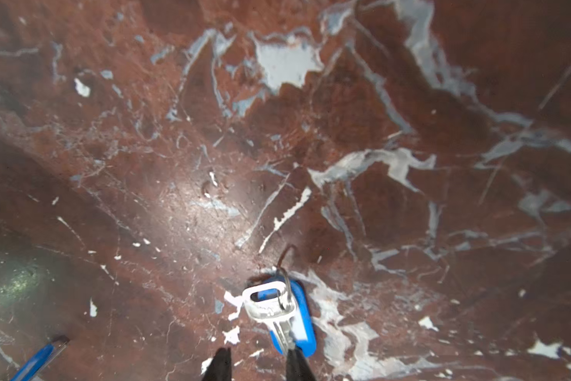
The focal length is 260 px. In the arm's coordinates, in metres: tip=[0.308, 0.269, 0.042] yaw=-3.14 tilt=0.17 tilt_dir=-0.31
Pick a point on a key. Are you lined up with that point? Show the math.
Key: at (271, 304)
Going straight down, the gripper lands at: (268, 299)
Gap right in the image ≈ 0.001 m
Gap up in the image ≈ -0.002 m
Image right, in the arm's axes = (cos(yaw), sin(yaw)) = (cos(-3.14), sin(-3.14)) = (-1.000, -0.002)
Image up, in the arm's axes = (-sin(yaw), cos(yaw)) = (0.002, -1.000)
Move = gap right × image right + gap up × image up = 0.001 × (-1.000, -0.002) + (-0.002) × (0.002, -1.000) = (-0.001, 0.002) m
Goal = tip + move = (0.308, 0.269) + (-0.001, 0.002) = (0.307, 0.271) m
Length of the move = √((-0.001)² + 0.002²) = 0.002 m
Lined up (within 0.02 m)? 0.002 < 0.02, so yes
